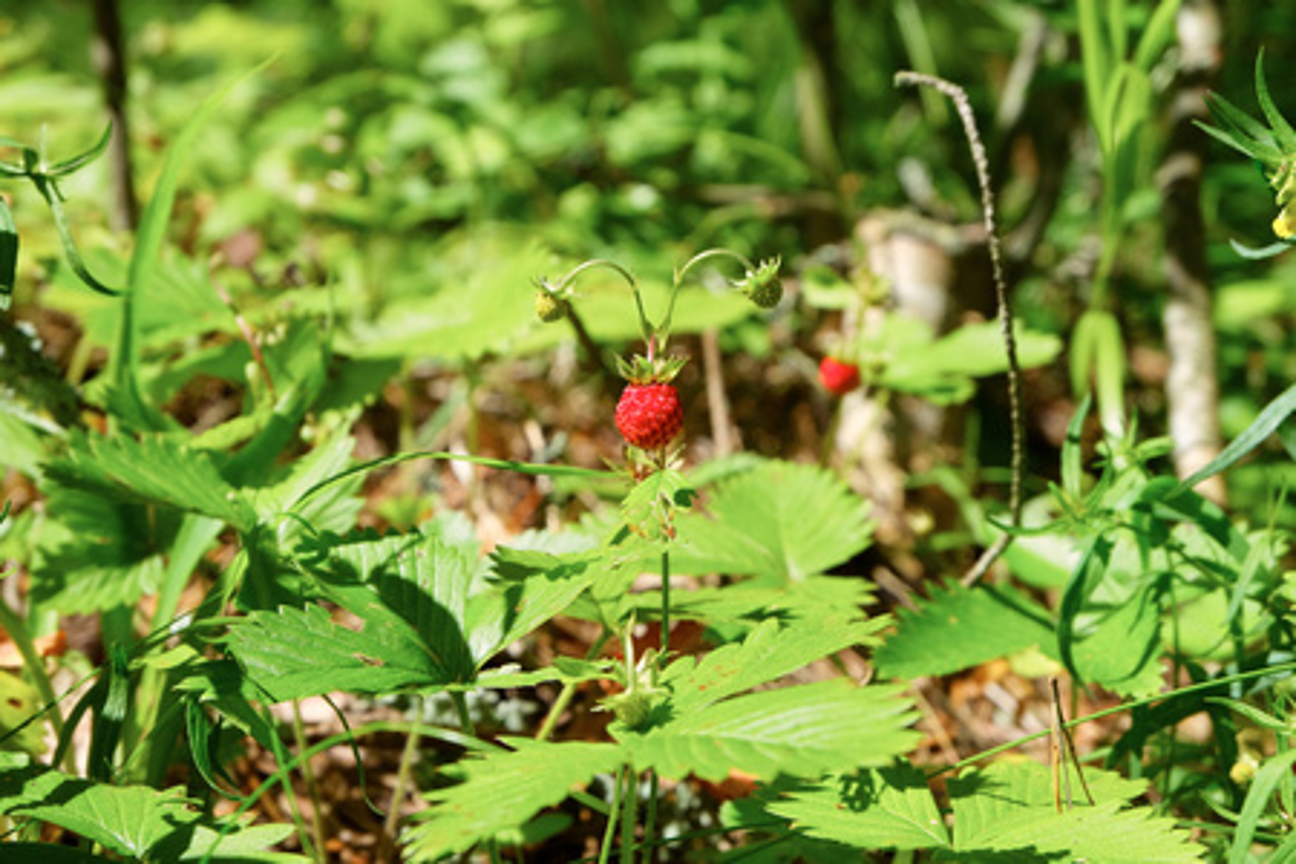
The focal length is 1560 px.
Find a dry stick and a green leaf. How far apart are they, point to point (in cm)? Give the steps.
Dry stick: pixel (1000, 298), depth ≈ 28.4 cm
Green leaf: pixel (151, 260), depth ≈ 31.0 cm
Gap across the image ≈ 16.3 cm
Depth gap = 31.0 - 28.4 = 2.6 cm
Straight-line distance = √(gap across the image² + depth gap²) = √(16.3² + 2.6²) = 16.5 cm
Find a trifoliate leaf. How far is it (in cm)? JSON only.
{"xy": [781, 732], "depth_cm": 22.5}
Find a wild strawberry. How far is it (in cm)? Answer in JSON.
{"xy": [649, 401], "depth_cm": 23.9}
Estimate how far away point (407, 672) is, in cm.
24.2
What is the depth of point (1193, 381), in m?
0.385
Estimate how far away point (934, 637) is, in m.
0.297
